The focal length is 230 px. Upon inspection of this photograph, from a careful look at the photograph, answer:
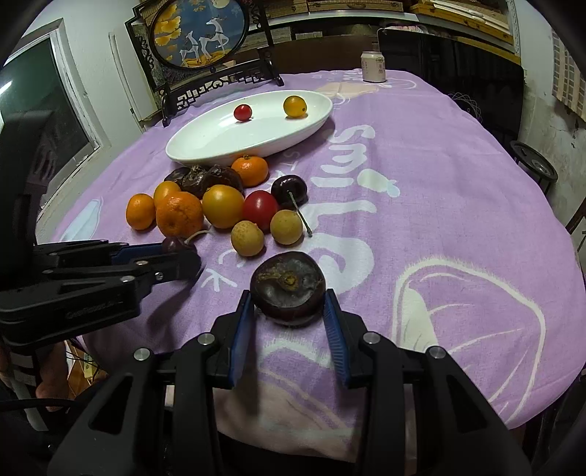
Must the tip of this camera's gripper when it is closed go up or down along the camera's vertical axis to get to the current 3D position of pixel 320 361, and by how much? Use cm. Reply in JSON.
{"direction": "down", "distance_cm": 2.7}

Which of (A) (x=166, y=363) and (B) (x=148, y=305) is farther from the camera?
(B) (x=148, y=305)

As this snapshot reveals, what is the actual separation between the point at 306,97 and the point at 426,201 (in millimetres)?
284

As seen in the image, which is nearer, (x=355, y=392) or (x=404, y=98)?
(x=355, y=392)

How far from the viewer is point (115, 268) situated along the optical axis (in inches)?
3.51

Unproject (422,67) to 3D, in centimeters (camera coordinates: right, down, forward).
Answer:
(178.4, -232.1, 196.7)

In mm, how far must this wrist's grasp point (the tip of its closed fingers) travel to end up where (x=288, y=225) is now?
54

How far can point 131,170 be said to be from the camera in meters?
0.355

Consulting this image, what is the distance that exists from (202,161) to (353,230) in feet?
0.569

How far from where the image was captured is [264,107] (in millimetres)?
370

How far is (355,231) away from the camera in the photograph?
0.161 metres

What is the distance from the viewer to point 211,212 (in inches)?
6.92

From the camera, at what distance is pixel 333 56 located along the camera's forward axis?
0.933 m

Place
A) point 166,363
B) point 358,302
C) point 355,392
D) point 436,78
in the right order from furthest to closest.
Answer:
point 436,78 > point 358,302 > point 355,392 > point 166,363

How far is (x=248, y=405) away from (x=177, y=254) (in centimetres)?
10.4

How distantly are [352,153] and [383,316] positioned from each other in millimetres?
182

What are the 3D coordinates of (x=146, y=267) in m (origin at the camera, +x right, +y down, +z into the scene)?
(-0.079, 0.015, 0.106)

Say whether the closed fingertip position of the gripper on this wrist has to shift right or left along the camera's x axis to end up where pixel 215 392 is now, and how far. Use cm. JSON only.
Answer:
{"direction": "left", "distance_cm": 4.4}

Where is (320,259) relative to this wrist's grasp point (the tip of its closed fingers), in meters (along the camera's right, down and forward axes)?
(0.019, -0.022, 0.023)

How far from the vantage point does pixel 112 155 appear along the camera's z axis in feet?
3.498

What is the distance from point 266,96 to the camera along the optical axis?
371 mm

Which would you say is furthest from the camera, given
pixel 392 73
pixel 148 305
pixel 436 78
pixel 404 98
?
pixel 436 78

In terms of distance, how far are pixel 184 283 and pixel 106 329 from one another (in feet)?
0.303

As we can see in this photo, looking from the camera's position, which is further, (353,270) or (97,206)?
(97,206)

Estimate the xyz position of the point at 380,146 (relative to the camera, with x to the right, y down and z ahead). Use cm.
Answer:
(10.5, -10.8, 23.2)

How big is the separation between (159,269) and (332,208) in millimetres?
137

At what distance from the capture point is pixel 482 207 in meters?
0.146
